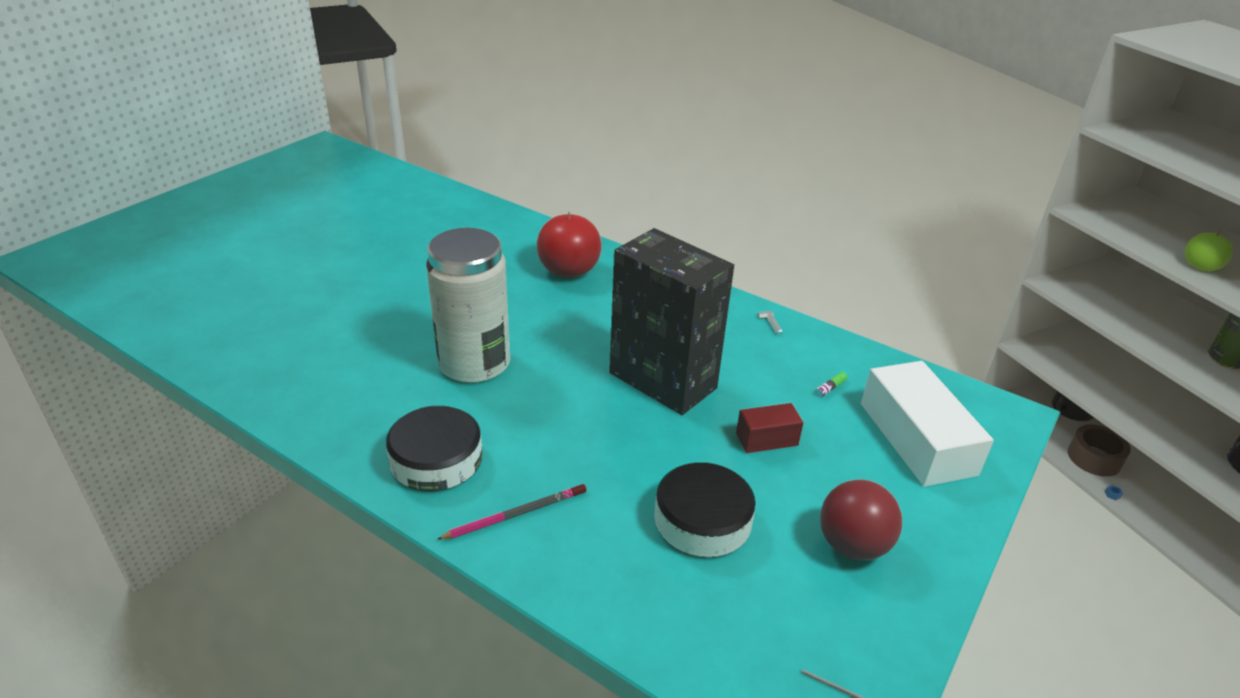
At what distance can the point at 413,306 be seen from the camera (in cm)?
99.3

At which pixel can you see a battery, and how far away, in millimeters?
[831,384], 893 millimeters

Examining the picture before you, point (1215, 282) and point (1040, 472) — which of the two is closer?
point (1215, 282)

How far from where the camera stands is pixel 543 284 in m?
1.042

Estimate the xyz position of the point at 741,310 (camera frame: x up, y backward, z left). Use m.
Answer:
(0.046, -1.013, -0.145)

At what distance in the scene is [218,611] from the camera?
138.8cm

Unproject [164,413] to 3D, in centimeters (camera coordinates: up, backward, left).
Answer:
(-10.0, -132.6, 71.0)

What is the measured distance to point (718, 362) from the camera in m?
0.868

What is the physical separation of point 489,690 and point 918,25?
3.737 m

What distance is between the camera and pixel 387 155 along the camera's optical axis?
1314 millimetres

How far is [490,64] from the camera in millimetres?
3494

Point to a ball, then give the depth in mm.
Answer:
(861, 520), 681 mm

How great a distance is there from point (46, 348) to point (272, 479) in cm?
51.6

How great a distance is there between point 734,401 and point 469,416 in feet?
0.895

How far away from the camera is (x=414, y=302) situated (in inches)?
39.36

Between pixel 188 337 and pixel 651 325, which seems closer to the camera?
pixel 651 325

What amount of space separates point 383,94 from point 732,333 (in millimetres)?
2609

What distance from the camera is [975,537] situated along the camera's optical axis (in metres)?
0.746

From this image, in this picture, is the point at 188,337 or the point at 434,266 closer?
the point at 434,266
